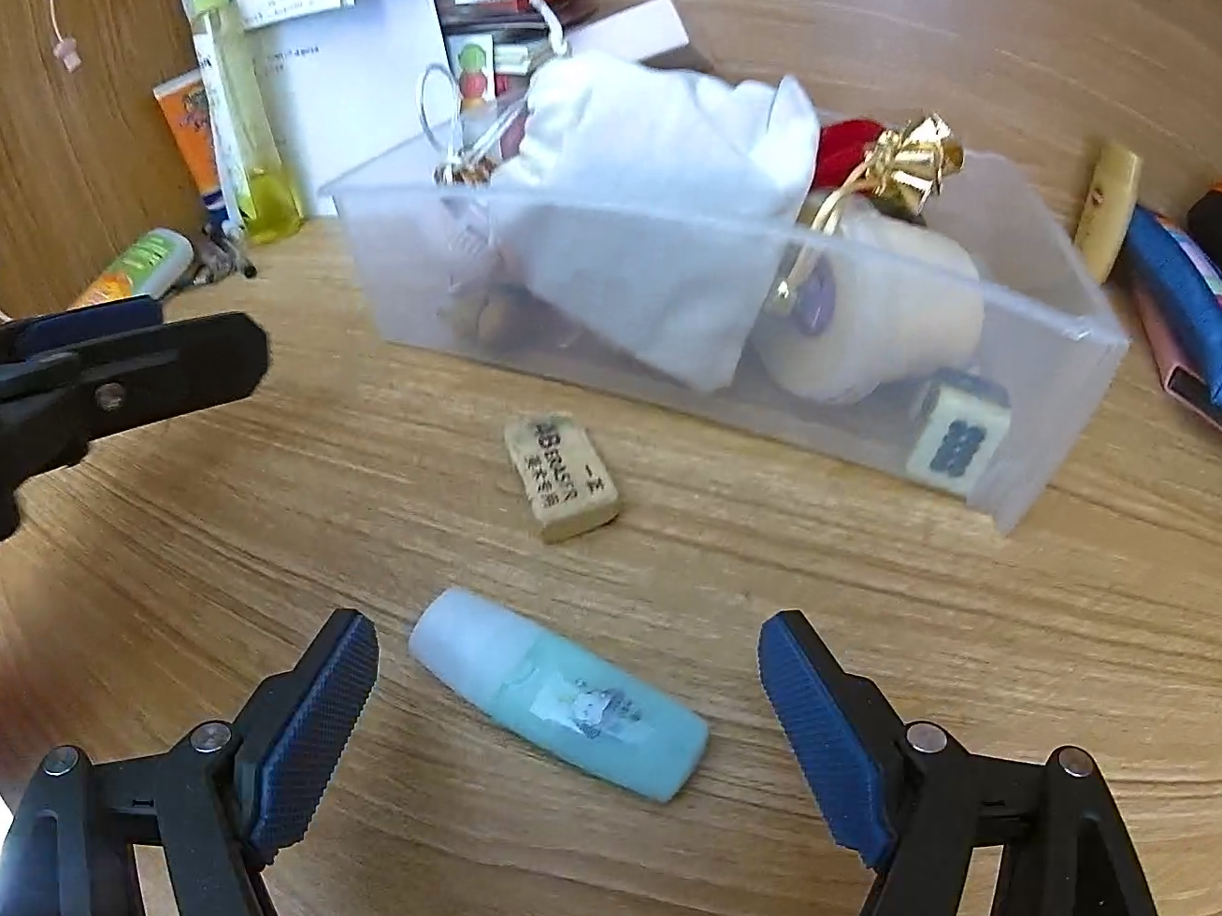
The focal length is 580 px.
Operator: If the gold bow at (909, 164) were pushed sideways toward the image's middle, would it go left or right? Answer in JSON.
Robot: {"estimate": "left"}
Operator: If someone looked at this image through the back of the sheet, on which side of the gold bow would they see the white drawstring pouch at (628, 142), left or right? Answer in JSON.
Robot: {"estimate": "right"}
